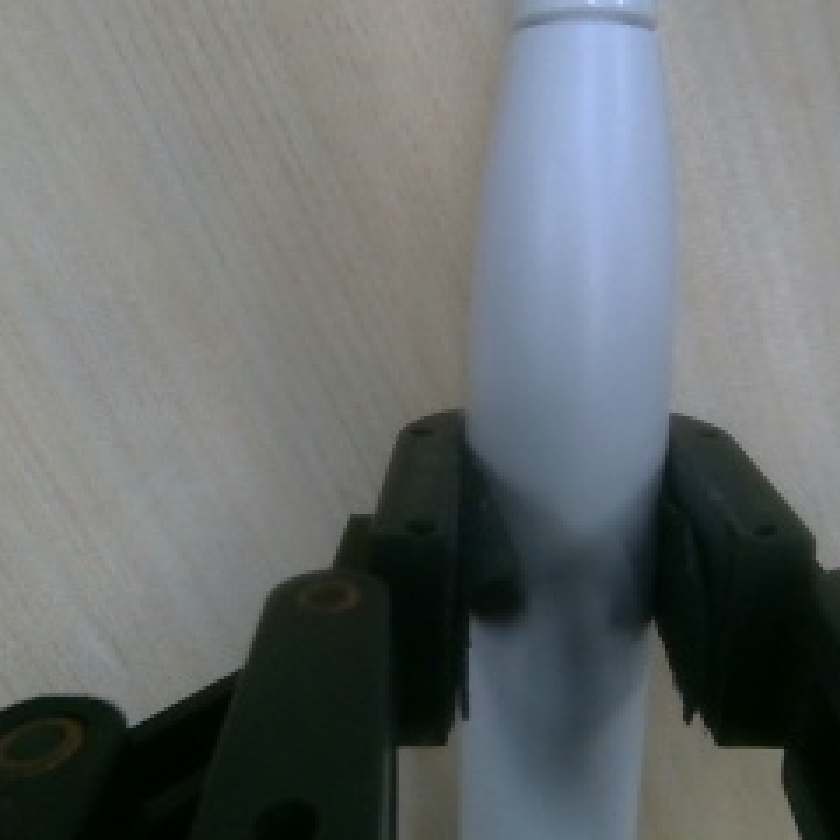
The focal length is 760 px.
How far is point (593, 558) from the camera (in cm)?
8.0
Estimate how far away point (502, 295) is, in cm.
8.0
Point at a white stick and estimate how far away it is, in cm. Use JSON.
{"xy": [575, 260], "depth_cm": 7.6}
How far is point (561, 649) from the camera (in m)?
0.082
